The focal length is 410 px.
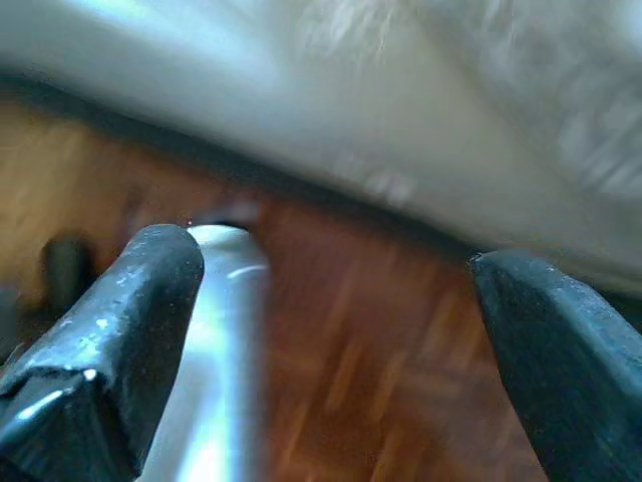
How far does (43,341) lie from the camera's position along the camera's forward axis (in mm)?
59

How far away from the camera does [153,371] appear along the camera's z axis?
0.067 m

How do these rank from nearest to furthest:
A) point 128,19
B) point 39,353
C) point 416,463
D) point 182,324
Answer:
point 39,353 → point 182,324 → point 128,19 → point 416,463

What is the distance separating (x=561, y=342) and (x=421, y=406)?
33.84 inches

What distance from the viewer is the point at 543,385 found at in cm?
7.2

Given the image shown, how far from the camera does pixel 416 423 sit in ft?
2.777

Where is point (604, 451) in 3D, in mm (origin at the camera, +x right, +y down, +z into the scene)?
(44, 33, 61)

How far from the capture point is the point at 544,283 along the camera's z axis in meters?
0.075

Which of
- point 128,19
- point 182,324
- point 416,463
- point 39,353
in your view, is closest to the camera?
point 39,353

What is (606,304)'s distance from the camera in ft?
0.232

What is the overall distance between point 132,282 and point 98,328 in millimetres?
10

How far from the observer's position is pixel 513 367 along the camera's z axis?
3.23 inches

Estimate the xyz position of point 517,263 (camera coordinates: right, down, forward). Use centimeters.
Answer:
(4.2, 0.6, 8.6)

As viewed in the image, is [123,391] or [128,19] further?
[128,19]

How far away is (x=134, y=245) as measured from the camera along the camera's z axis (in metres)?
0.082

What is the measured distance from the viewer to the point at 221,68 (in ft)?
0.715

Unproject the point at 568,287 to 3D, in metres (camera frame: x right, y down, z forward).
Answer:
(0.046, 0.009, 0.074)

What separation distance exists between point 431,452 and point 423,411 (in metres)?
0.105

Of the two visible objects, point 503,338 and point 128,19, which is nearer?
point 503,338

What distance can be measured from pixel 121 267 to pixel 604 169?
0.780 feet

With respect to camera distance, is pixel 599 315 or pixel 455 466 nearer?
pixel 599 315
